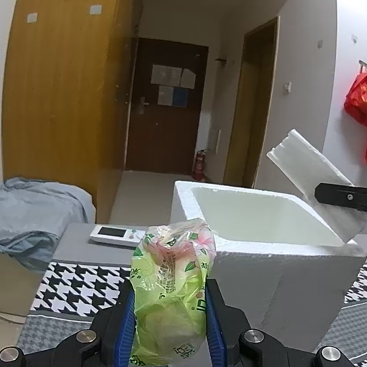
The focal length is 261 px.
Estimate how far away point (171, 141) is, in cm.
381.5
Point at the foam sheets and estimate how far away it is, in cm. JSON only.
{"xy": [306, 171], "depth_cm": 21.5}
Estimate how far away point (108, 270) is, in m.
0.408
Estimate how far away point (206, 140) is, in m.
3.839
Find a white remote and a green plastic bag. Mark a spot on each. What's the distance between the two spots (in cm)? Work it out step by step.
White remote: pixel (117, 236), depth ≈ 47.9 cm
Green plastic bag: pixel (171, 289), depth ≈ 11.0 cm
Gap in the image plane ≈ 9.8 cm
Depth gap = 47.9 - 11.0 = 36.9 cm
Distance = √(gap in the image plane² + depth gap²) = √(9.8² + 36.9²) = 38.2 cm
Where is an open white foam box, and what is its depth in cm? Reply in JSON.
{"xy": [276, 267], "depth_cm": 18.6}
